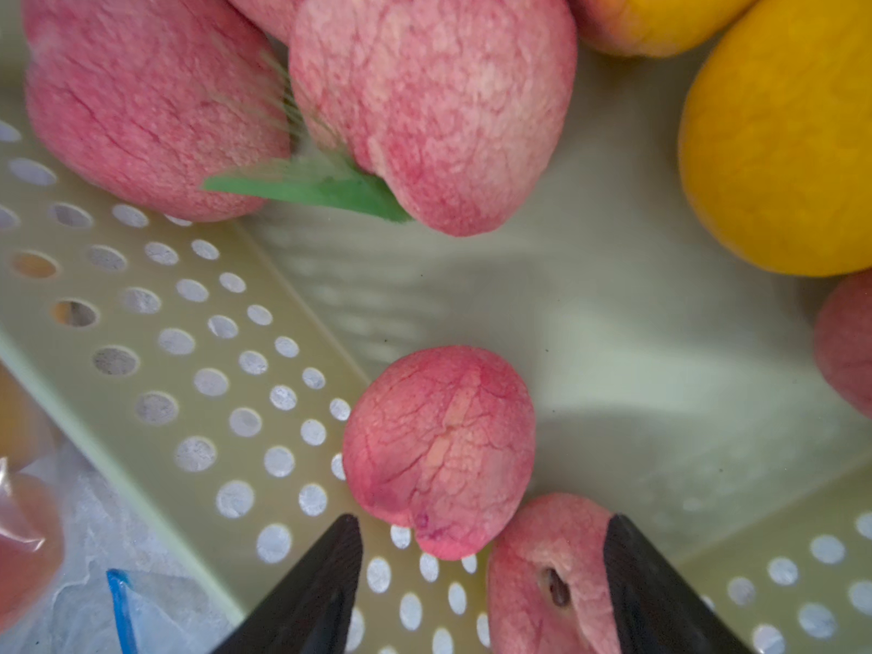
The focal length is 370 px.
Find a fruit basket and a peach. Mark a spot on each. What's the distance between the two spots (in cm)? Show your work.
Fruit basket: at (198, 346), depth ~ 11.4 cm
Peach: at (438, 448), depth ~ 10.2 cm
Offset across the image ~ 8.0 cm
Depth offset = 11.4 - 10.2 = 1.2 cm
Total distance = sqrt(offset across the image**2 + depth offset**2) = sqrt(8.0**2 + 1.2**2) = 8.1 cm
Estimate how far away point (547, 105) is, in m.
0.084
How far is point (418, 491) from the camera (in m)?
0.102
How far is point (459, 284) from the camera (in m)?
0.145
